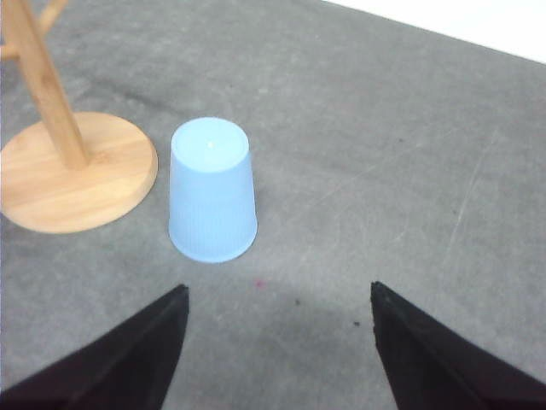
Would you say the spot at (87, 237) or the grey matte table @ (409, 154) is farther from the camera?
grey matte table @ (409, 154)
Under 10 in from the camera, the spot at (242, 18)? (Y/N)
N
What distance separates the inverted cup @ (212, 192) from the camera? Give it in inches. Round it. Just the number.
11
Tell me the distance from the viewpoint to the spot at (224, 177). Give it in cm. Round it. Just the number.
28
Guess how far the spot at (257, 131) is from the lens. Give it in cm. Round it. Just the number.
46
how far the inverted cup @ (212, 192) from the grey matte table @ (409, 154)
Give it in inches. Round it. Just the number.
11
